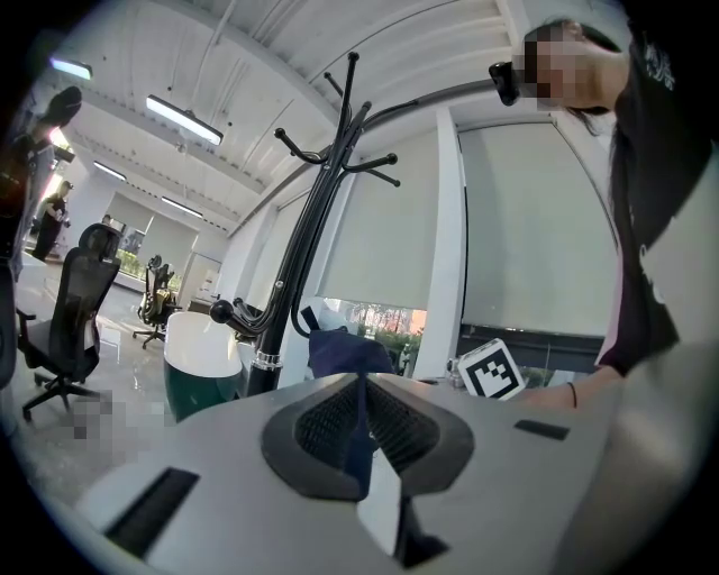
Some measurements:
Operator: Give me the range from the camera to the coat rack at (315,225). (Unit: m) Round it. Reply in plain English.
Robot: The depth is 0.3 m.
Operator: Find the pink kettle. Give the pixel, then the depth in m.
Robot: I can't answer that: there isn't a pink kettle in the photo.
